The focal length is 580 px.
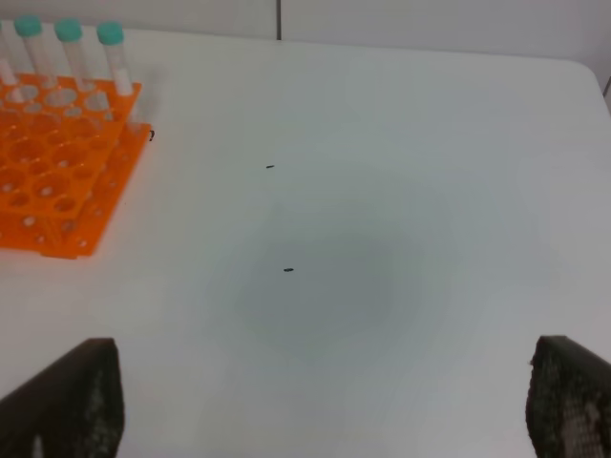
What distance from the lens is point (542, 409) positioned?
120 millimetres

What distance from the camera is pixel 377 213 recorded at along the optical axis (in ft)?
1.73

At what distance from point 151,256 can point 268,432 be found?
0.595 ft

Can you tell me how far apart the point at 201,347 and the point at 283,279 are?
0.285 ft

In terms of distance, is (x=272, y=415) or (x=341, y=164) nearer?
(x=272, y=415)

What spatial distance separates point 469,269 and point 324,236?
125mm

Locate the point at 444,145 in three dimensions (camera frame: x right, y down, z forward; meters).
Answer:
(0.140, -0.086, 0.596)

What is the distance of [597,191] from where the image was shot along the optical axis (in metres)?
0.56

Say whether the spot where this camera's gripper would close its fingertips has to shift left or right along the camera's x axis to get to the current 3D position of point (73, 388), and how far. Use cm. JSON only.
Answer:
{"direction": "left", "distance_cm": 4.0}

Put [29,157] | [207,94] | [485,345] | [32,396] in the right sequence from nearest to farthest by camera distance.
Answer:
[32,396] < [485,345] < [29,157] < [207,94]

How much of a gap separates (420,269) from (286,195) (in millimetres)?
142

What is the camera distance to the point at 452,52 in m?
0.72

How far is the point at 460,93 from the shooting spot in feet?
2.16

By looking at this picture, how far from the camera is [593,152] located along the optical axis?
1.958ft

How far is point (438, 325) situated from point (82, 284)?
0.28 metres

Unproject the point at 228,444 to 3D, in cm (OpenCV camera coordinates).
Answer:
(-5.1, 14.0, 38.3)

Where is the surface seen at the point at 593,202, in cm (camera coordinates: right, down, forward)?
(26.6, -2.5, 54.7)

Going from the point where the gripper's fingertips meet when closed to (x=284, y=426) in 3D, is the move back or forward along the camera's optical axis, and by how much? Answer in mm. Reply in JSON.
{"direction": "forward", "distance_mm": 272}

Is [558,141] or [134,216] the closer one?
[134,216]

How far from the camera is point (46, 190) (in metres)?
0.47

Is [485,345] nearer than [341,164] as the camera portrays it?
Yes

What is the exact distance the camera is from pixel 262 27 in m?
0.72

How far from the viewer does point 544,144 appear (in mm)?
603

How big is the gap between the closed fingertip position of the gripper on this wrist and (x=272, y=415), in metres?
0.29

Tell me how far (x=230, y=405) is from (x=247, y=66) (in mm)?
418

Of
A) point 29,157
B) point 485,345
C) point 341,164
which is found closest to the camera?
point 485,345

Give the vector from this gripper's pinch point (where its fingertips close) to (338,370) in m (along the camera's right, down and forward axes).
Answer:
(0.020, 0.072, 0.301)
